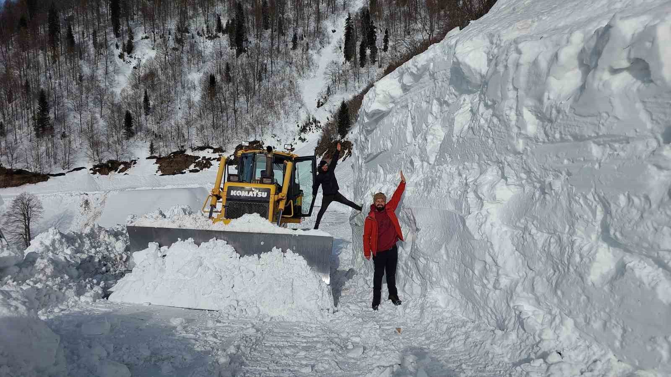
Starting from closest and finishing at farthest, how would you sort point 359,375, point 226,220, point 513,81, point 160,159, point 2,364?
point 2,364, point 359,375, point 513,81, point 226,220, point 160,159

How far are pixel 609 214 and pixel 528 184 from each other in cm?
90

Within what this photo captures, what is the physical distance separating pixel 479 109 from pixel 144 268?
5.09 m

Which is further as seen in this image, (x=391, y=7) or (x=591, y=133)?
(x=391, y=7)

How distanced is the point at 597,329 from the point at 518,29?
3.51m

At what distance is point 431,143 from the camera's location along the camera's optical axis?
5508mm

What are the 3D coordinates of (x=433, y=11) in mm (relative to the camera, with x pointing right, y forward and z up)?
(11288, 41625, 20289)

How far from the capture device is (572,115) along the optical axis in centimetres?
320

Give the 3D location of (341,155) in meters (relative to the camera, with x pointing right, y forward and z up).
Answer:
(0.45, 28.97, 2.63)

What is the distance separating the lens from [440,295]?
4559mm

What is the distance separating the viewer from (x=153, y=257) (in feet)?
17.6

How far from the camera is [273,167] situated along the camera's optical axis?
7.82 meters

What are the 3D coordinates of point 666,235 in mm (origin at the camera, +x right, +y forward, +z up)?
(2193, 2402, -310)

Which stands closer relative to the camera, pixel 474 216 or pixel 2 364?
pixel 2 364

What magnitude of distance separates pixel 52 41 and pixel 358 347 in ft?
218

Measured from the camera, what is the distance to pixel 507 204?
3.83 meters

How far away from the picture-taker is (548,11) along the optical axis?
4.57 m

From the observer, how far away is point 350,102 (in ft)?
126

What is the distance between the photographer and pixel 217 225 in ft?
18.5

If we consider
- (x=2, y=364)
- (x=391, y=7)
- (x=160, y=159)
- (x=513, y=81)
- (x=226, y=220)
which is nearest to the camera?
(x=2, y=364)

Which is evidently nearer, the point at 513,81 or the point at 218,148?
the point at 513,81

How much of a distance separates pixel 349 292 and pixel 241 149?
392 centimetres

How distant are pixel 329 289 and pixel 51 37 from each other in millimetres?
66043
